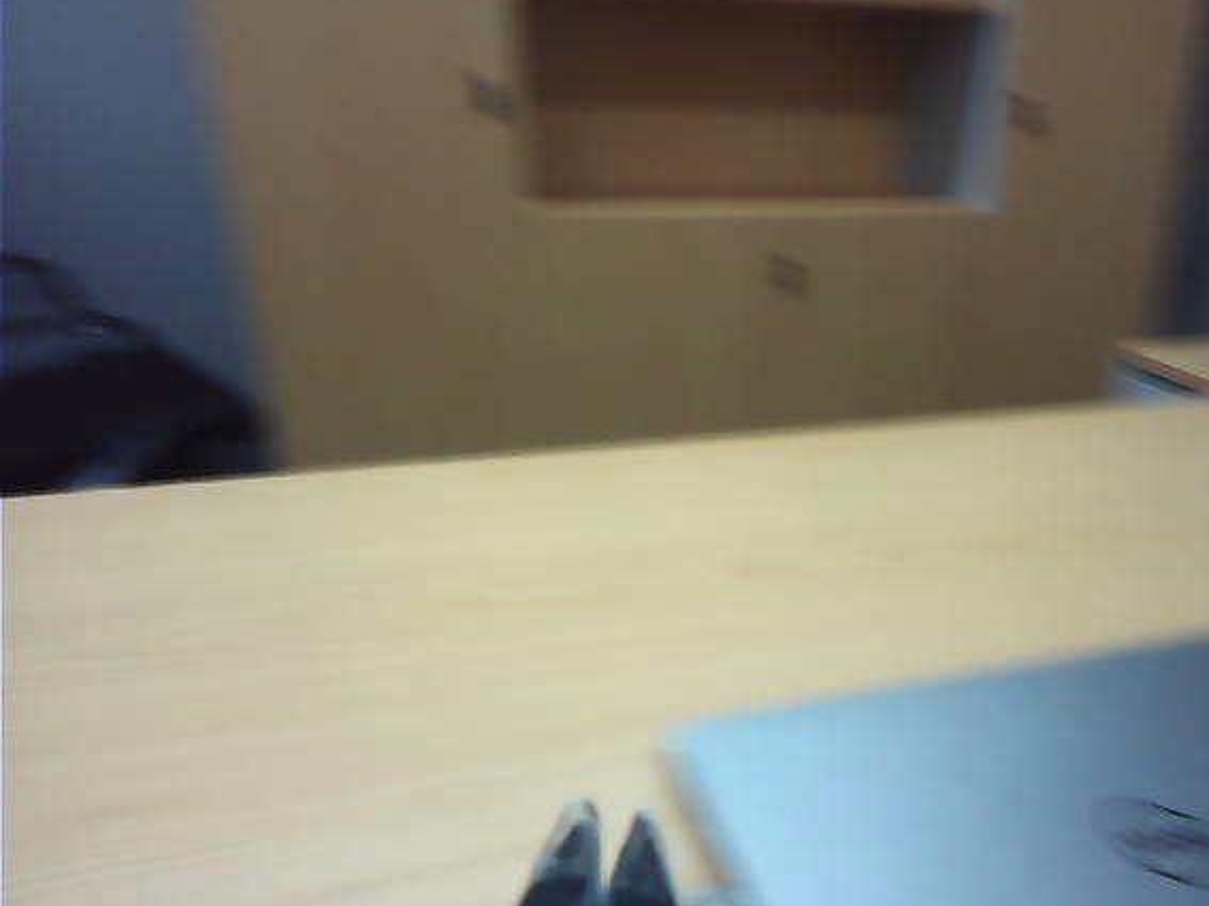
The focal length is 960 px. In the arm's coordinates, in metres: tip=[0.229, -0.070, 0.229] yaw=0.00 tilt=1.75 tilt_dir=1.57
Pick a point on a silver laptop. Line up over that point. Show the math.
Silver laptop: pixel (1158, 800)
Going straight down, the gripper lands: below the image
Gap right in the image ≈ 0.188 m
Gap up in the image ≈ 0.243 m
Image right, in the arm's axes = (cos(yaw), sin(yaw)) = (cos(0.00), sin(0.00)) = (1.000, 0.000)
Image up, in the arm's axes = (-sin(yaw), cos(yaw)) = (0.000, 1.000)
Move = gap right × image right + gap up × image up = 0.188 × (1.000, 0.000) + 0.243 × (0.000, 1.000) = (0.188, 0.243) m
Target = tip + move = (0.229, -0.070) + (0.188, 0.243) = (0.417, 0.173) m
Length of the move = √(0.188² + 0.243²) = 0.307 m
Lined up before the move (within 0.02 m)? 0.307 ≥ 0.02, so no
